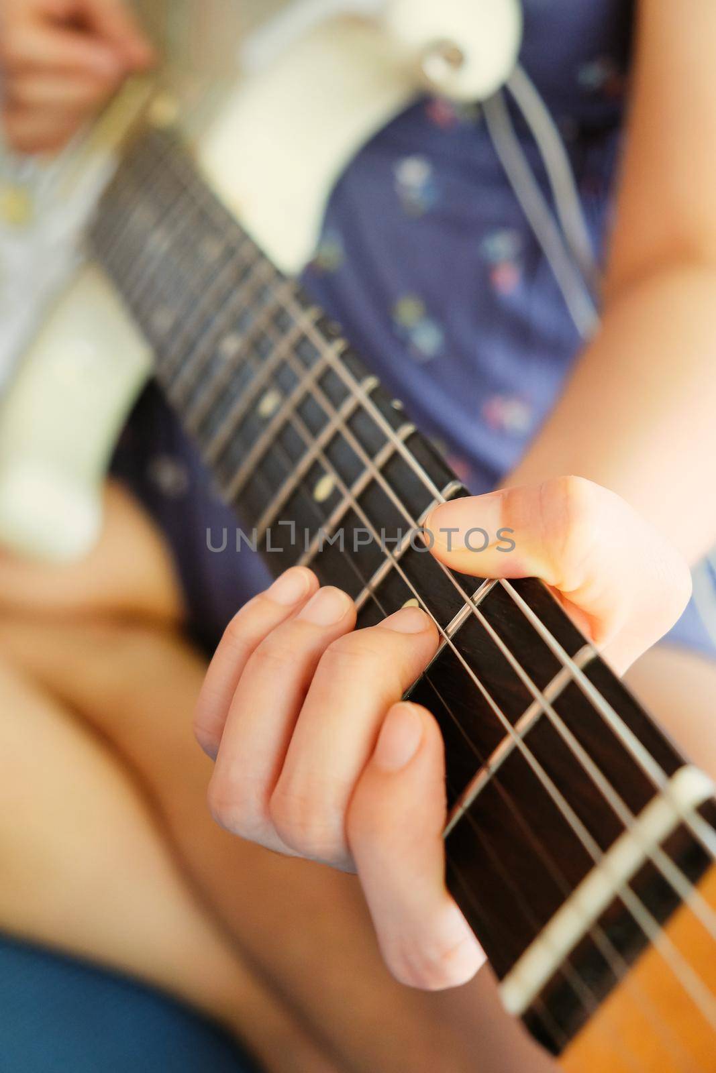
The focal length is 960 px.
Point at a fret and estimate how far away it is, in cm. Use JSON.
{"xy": [520, 733], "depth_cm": 15.6}
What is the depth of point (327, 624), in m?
0.187
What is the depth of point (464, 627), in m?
0.171
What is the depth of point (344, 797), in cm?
17.1
